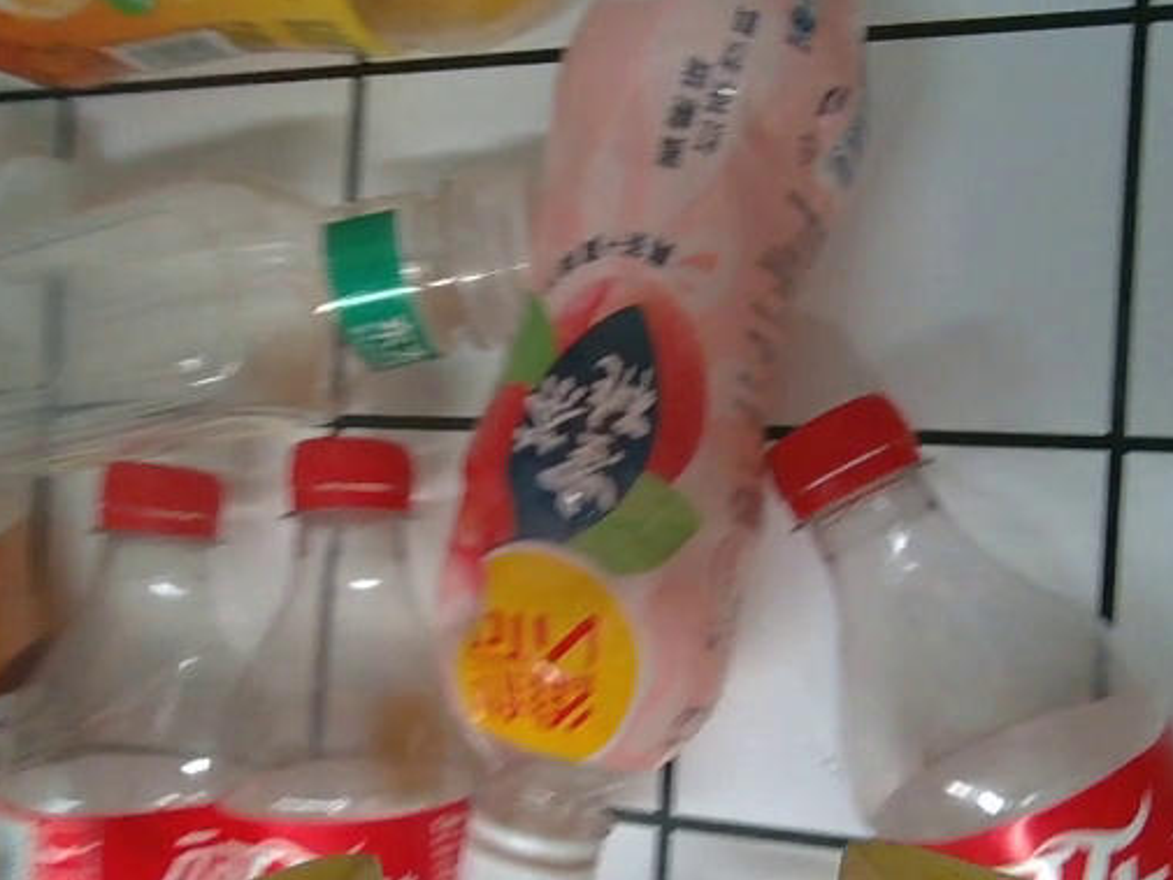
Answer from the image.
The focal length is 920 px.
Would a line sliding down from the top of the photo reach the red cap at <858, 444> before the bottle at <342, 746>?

yes

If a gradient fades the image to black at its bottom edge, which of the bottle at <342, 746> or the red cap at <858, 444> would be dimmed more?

the bottle

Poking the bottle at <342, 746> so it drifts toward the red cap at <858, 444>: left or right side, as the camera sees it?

left

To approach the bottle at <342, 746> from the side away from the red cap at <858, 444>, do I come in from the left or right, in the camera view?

left

